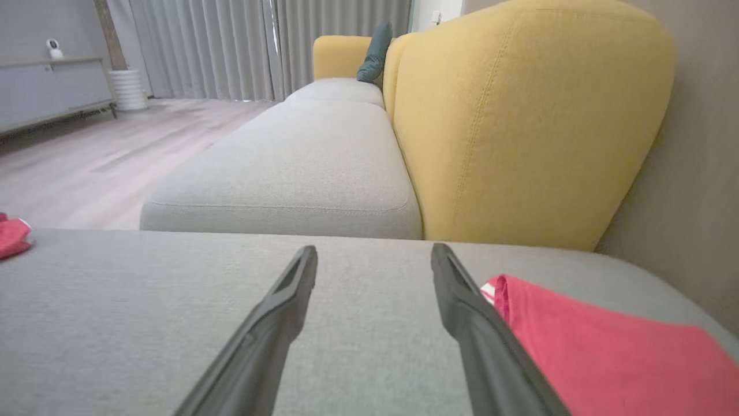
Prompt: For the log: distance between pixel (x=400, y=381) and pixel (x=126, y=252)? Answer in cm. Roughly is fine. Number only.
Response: 35

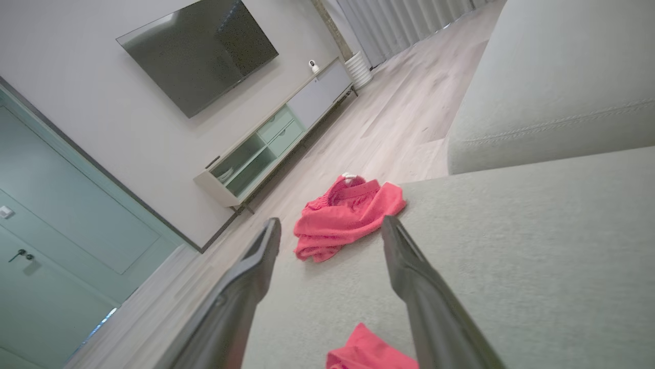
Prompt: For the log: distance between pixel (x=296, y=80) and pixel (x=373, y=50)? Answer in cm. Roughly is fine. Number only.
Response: 152

